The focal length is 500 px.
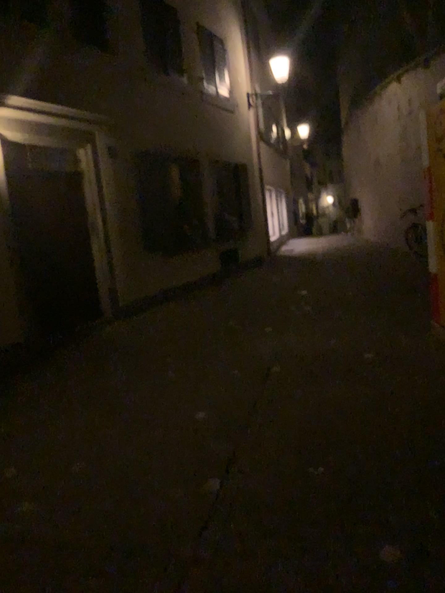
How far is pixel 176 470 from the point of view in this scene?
2939 millimetres

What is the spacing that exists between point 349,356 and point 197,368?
54.8 inches

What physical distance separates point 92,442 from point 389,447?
1.89 metres

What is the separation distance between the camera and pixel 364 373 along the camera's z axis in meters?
4.10

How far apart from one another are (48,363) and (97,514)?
2400mm

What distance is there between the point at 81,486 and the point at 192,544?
2.87 feet

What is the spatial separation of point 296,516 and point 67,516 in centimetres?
118

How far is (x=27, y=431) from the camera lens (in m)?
3.55

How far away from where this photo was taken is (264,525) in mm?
2326

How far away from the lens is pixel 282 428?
10.9ft

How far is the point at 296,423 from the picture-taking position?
3.36 meters

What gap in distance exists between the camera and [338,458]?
2.84 metres

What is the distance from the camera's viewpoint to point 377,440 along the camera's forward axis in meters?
2.98

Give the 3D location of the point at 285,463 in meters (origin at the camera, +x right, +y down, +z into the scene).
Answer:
(0.37, 1.00, 2.88)

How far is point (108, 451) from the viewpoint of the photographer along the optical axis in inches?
127

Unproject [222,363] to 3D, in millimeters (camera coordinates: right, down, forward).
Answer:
(10, 675, 4578)

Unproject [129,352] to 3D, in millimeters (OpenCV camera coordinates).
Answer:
(-908, 616, 4953)
